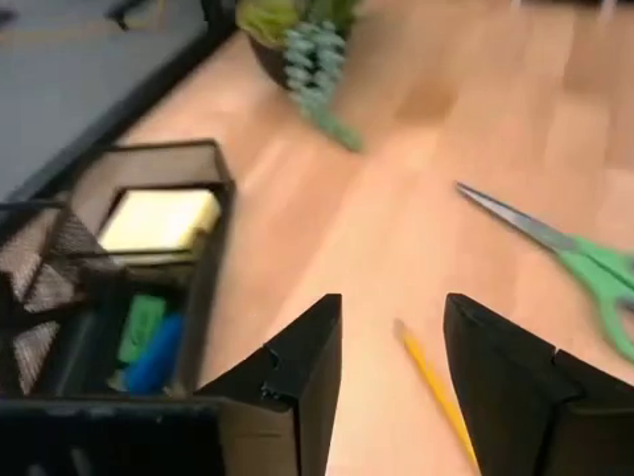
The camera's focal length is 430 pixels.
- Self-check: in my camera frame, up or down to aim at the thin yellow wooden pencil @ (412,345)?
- Direction: down.
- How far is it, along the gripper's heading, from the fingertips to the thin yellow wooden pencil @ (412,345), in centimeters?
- That'd be 13.3 cm.
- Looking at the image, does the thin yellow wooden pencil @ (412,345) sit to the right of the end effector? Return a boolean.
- true
